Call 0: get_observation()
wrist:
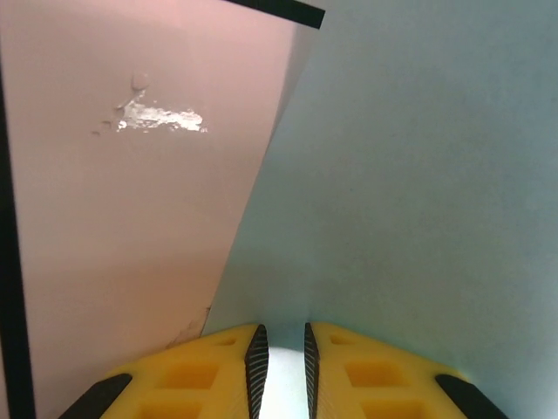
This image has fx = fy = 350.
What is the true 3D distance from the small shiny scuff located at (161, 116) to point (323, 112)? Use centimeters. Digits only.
3.5

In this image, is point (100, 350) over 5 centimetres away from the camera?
Yes.

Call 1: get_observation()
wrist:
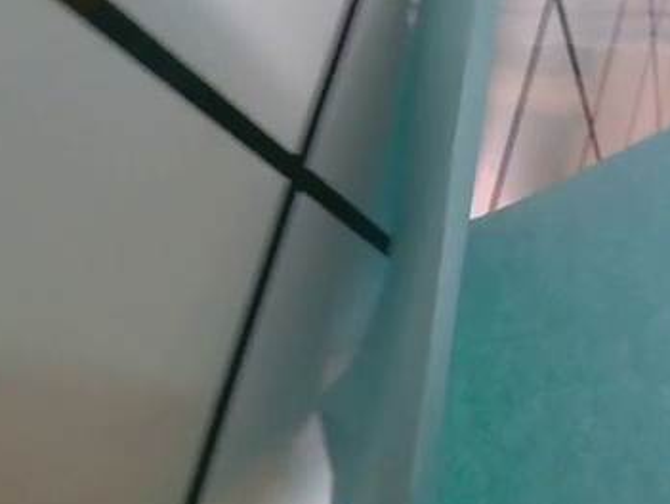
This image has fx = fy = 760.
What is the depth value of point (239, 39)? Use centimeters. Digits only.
10.1

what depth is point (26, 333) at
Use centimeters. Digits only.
8.0

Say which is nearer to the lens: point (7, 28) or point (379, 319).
point (7, 28)

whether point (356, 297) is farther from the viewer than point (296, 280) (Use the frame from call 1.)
Yes.

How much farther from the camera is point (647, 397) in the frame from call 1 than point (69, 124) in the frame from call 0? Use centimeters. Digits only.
9.7

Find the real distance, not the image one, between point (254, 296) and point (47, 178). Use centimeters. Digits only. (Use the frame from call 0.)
4.9

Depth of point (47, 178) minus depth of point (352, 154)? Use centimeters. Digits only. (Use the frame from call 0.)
-2.6

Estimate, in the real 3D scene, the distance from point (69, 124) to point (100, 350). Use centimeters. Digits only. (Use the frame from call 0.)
4.4

